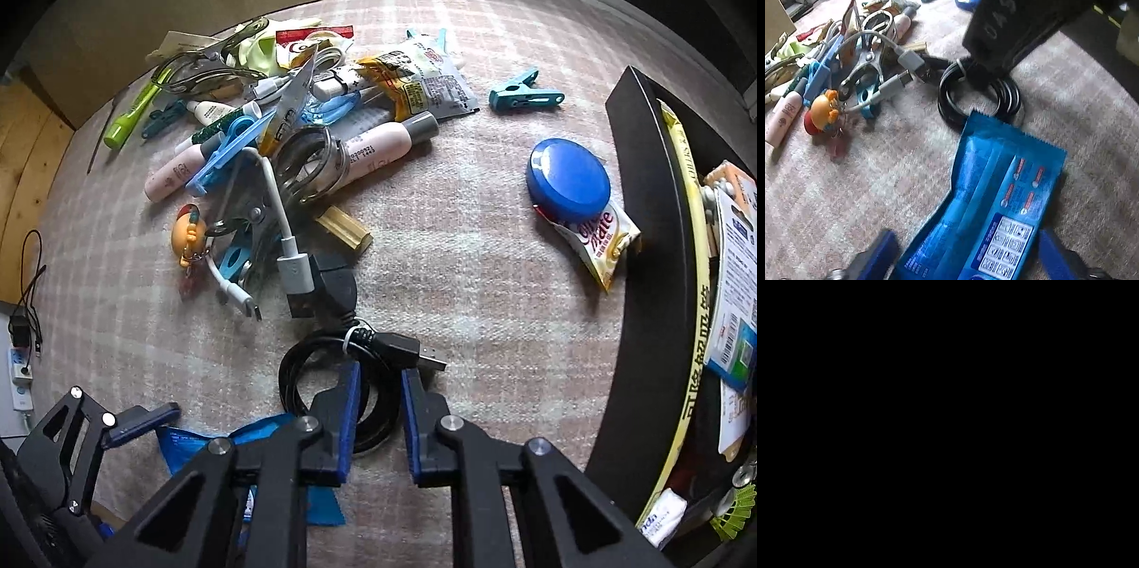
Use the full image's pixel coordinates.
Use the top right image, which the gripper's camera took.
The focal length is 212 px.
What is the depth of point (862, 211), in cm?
11.7
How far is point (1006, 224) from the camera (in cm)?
10.7
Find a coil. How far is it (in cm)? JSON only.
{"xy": [982, 88], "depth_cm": 14.3}
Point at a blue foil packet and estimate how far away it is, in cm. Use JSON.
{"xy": [987, 218], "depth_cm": 10.8}
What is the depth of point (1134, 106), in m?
0.145
